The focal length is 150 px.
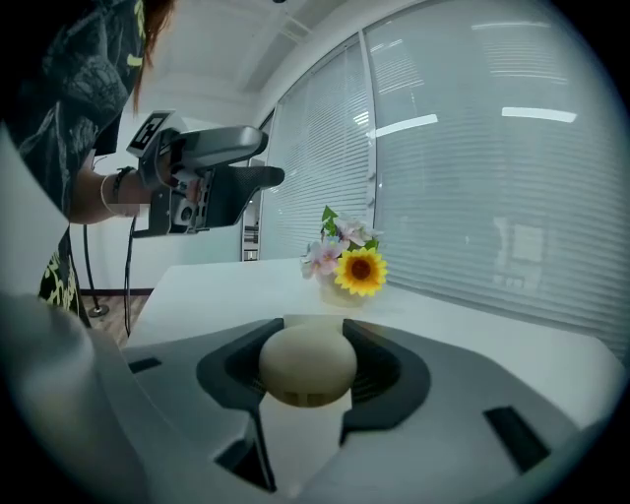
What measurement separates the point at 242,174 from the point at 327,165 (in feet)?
2.127

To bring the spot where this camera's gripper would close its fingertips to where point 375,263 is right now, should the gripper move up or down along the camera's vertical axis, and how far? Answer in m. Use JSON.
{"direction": "up", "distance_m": 0.029}

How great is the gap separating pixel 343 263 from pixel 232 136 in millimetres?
226

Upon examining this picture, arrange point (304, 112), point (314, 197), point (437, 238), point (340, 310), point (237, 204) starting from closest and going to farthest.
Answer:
1. point (237, 204)
2. point (340, 310)
3. point (437, 238)
4. point (314, 197)
5. point (304, 112)

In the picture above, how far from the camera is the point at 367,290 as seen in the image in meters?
0.249

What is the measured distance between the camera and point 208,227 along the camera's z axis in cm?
17.8

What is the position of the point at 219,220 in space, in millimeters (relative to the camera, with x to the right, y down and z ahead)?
(-133, -40, 181)

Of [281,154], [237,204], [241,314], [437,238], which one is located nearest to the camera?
[237,204]

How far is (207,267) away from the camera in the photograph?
50.7 cm

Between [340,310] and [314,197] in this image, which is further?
[314,197]

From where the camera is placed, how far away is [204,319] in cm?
20.9

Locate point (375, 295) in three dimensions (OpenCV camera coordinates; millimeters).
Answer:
(155, 120, 365)

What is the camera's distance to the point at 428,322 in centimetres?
23.3

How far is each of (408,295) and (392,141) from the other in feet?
1.770

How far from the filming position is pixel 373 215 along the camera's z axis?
51.3 cm

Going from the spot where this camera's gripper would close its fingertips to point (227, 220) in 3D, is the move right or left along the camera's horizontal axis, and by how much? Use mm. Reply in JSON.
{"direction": "left", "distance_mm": 115}

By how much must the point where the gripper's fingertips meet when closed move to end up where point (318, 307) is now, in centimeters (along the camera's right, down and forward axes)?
(1.1, 6.5, 18.7)

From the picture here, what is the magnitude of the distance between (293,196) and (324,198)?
0.981ft

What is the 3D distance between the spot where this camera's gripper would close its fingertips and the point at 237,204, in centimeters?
17.0

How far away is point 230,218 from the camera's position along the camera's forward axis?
18.6 centimetres

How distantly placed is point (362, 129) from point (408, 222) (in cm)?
46.5

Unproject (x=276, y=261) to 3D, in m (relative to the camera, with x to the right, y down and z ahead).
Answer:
(-0.191, 0.054, 0.691)

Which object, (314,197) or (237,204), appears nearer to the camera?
(237,204)

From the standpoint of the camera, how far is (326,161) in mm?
712

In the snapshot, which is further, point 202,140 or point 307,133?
point 307,133

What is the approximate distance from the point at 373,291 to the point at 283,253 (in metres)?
0.852

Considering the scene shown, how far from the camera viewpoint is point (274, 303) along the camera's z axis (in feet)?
0.970
